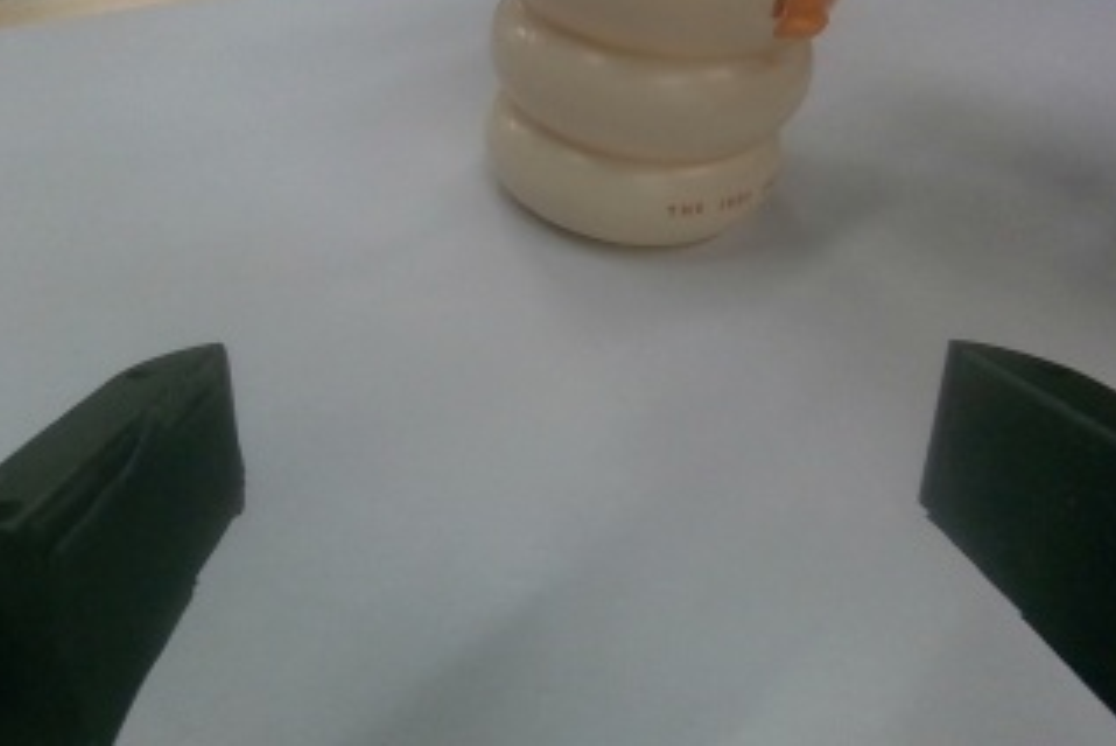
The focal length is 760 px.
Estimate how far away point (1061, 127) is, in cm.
34.1
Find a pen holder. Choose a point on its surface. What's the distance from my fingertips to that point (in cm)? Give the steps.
Where the fingertips would meet: at (573, 376), depth ~ 11.4 cm
Pen holder: at (669, 1), depth ~ 19.3 cm
Ahead = object depth - fingertip depth = 19.3 - 11.4 = 7.9 cm
Right of the fingertips ~ 3.1 cm
Down from the fingertips ~ -9.0 cm
Distance = sqrt(ahead**2 + right**2 + down**2) = sqrt(7.9**2 + 3.1**2 + (-9.0)**2) = 12.4 cm
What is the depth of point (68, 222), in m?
0.242
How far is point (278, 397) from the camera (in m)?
0.197
